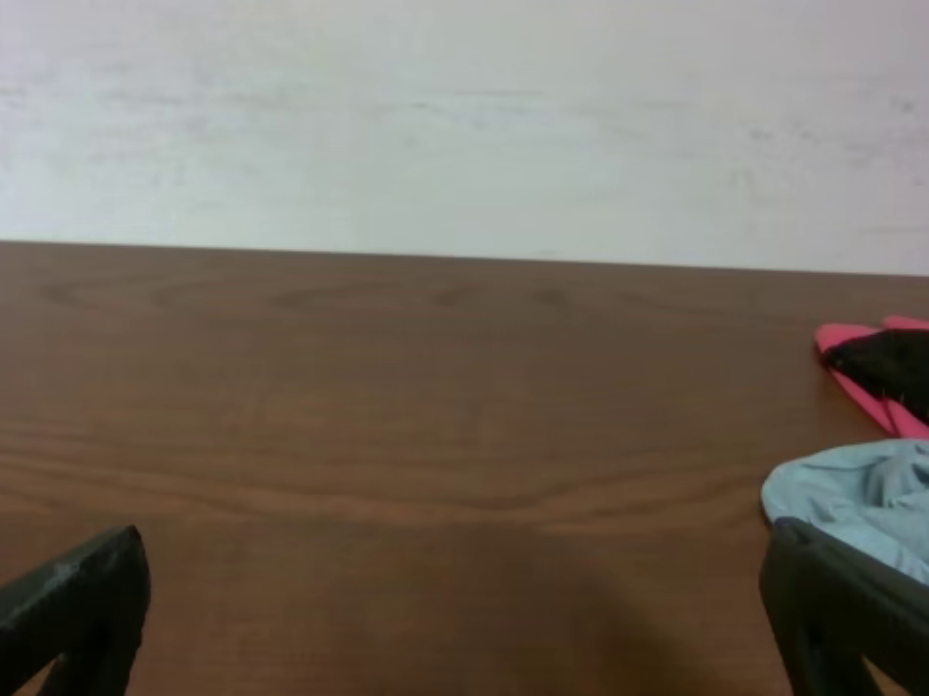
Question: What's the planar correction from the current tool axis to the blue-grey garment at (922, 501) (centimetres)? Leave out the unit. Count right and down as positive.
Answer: 22, 12

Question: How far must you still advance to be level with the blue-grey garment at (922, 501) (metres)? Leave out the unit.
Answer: 0.17

